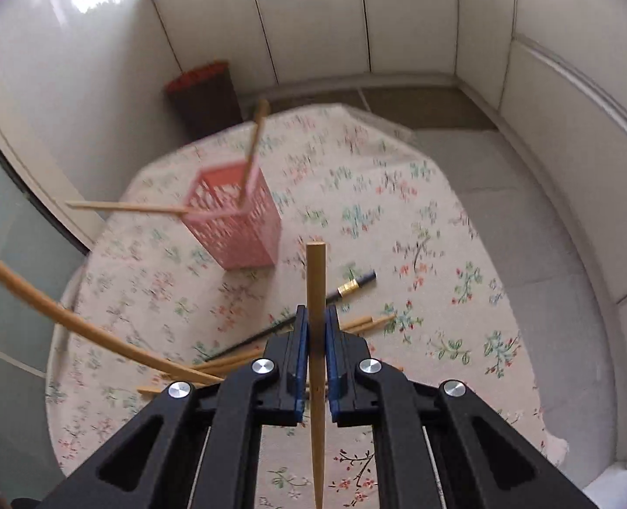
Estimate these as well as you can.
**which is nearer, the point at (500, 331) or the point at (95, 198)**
point at (500, 331)

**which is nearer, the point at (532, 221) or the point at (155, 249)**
point at (155, 249)

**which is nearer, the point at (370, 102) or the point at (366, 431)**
point at (366, 431)

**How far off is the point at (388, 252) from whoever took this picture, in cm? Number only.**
29.4

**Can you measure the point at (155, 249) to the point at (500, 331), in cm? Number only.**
46.6

